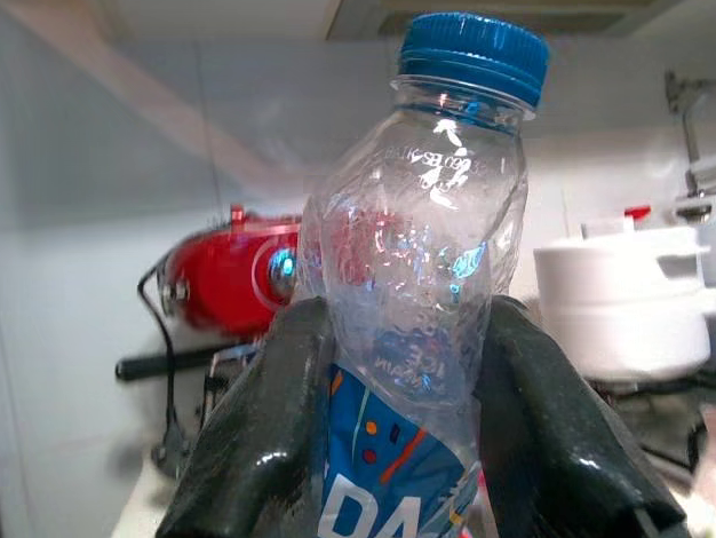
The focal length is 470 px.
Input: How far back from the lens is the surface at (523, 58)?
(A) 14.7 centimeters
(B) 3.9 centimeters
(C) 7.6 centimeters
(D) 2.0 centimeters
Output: C
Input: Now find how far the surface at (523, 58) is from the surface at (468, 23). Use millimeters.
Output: 11 millimeters
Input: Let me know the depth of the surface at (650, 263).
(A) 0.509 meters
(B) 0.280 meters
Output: A
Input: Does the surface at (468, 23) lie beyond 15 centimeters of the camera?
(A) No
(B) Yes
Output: A
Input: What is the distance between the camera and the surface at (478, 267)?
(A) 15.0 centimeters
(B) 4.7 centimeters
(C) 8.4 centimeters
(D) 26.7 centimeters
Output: C
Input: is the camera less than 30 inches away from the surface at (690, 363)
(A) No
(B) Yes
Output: B
